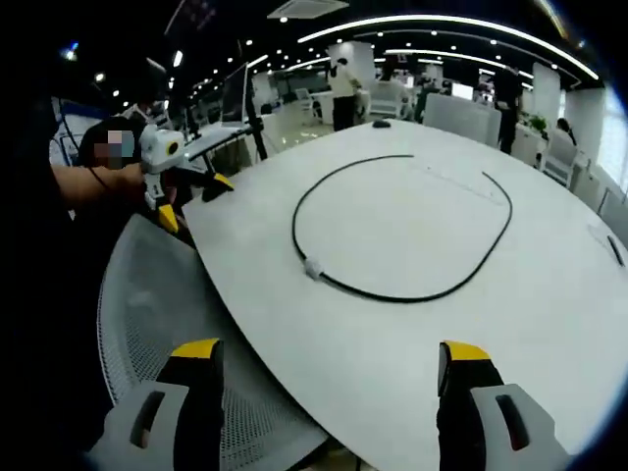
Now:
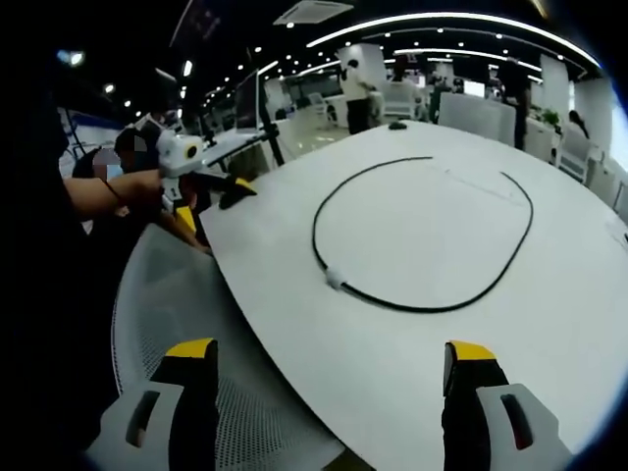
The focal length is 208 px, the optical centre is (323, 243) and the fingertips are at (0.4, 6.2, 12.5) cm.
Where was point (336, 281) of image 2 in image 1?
[314, 271]
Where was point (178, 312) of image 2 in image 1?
[162, 304]
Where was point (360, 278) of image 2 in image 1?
[339, 268]
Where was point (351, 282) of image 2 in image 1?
[329, 272]
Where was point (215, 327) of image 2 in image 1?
[200, 319]
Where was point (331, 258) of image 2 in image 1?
[310, 249]
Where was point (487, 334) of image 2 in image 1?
[463, 325]
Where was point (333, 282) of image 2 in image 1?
[312, 273]
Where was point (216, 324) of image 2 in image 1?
[200, 316]
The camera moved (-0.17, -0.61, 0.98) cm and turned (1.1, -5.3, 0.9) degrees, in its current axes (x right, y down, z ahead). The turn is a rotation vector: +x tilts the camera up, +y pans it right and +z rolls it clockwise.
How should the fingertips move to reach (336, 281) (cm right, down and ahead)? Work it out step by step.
Same point in image 1: (314, 271)
Lens distortion: small
Corrected for the turn = (314, 271) rotated by (-1.1, 5.3, -0.9) degrees = (334, 275)
Disparity in y = 275 - 281 = -6 px, too small to triangulate
Depth ≈ 29.8 cm
Right of the camera = (x - centre x) * depth / focal length = (336 - 323) * 29.8 / 208 = 1.9 cm
Down from the camera = (y - centre y) * depth / focal length = (281 - 243) * 29.8 / 208 = 5.4 cm
From the fingertips = (right, down, depth) - fingertips = (1.9, 5.4, 29.8) - (0.4, 6.2, 12.5) = (1.5, -0.8, 17.3) cm
Between the fingers? no
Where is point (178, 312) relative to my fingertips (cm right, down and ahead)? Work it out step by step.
Same point in image 1: (162, 304)
Lens distortion: too large to triangulate
Depth ≈ 23.0 cm
Right of the camera ≈ -20.6 cm
Down from the camera ≈ 9.8 cm
From the fingertips = (right, down, depth) - fingertips = (-20.6, 9.8, 23.0) - (0.4, 6.2, 12.5) = (-21.0, 3.6, 10.5) cm
Between the fingers? no
